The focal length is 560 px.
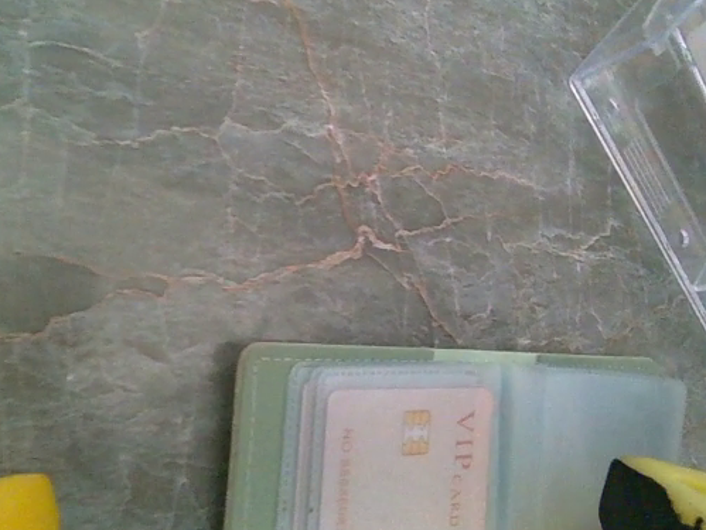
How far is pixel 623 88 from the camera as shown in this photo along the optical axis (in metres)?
0.21

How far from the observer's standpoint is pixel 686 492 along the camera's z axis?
0.251 ft

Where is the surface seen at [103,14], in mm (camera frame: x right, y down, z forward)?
(-55, -55, 120)

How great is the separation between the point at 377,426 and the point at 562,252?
0.315 feet

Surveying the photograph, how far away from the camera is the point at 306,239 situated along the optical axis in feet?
0.47

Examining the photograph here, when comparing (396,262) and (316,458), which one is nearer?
(316,458)

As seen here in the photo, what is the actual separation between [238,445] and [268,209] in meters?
0.06

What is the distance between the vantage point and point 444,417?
148 mm

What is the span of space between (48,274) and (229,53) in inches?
2.65

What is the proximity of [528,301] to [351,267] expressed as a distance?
0.220ft

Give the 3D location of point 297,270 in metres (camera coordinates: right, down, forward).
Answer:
(-0.014, 0.002, 0.140)

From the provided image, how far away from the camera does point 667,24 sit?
19.4 cm

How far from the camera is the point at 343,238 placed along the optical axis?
0.15 m

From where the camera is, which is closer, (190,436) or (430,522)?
(190,436)

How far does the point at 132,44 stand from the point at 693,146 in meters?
0.20

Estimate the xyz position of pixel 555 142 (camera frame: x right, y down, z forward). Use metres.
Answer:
(0.069, -0.042, 0.194)

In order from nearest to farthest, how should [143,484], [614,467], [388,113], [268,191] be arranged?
[614,467], [143,484], [268,191], [388,113]

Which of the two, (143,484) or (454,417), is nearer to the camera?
(143,484)

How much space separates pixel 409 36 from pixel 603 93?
86 mm

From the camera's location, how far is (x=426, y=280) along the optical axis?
16.2 cm

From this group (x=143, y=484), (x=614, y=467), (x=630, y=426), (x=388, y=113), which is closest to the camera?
(x=614, y=467)

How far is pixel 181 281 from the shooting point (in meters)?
0.12

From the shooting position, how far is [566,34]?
20.1cm
